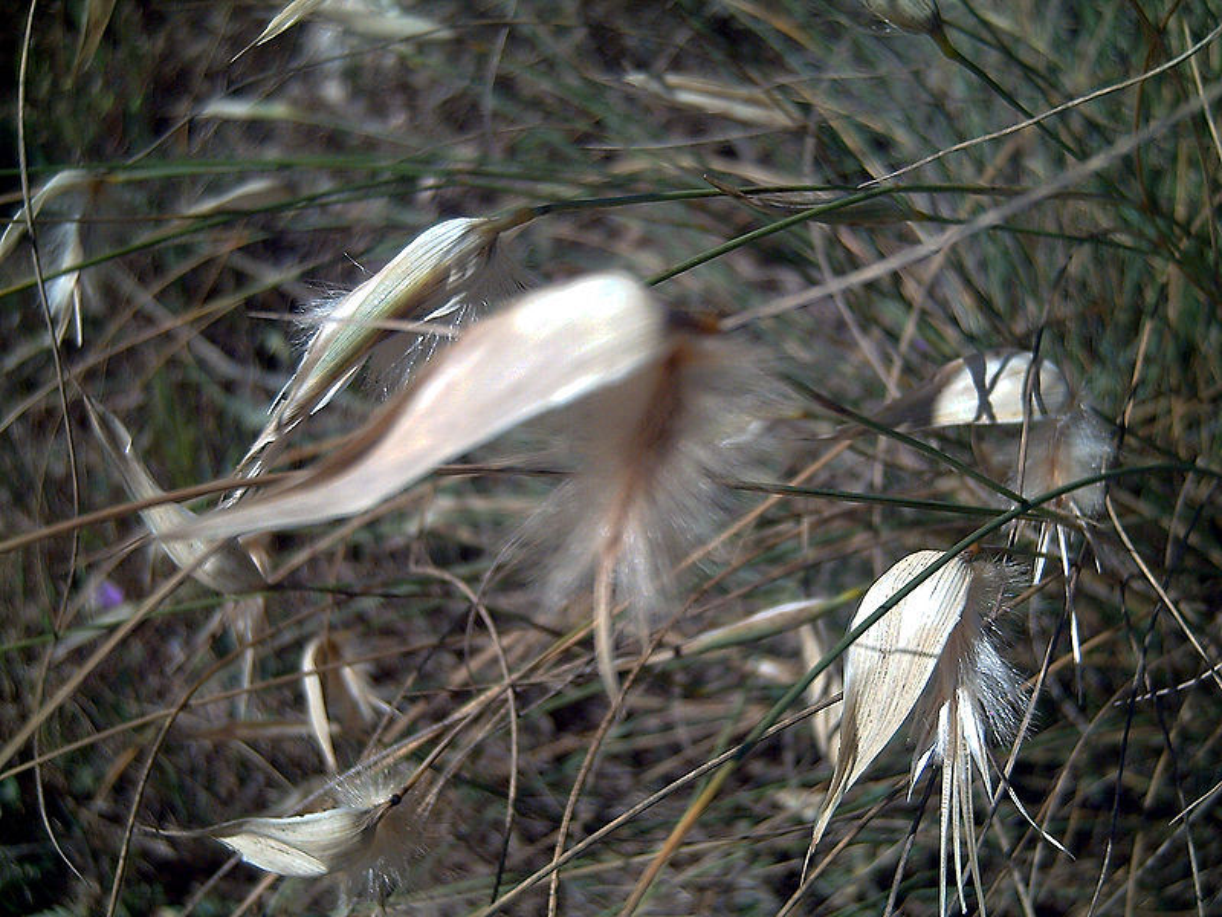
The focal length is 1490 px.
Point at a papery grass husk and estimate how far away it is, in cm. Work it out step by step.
Position in the image: (471, 398)
Endpoints: (177, 535), (649, 297)
Apparent span = √((649 - 177)² + (535 - 297)²) = 529 px
Actual span ≈ 2.3 cm
Depth = focal length · actual span / apparent span = 1490 · 2.3 / 529 = 6.5 cm
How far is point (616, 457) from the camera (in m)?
0.074
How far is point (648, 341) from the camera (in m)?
0.065
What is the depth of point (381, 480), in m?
0.063
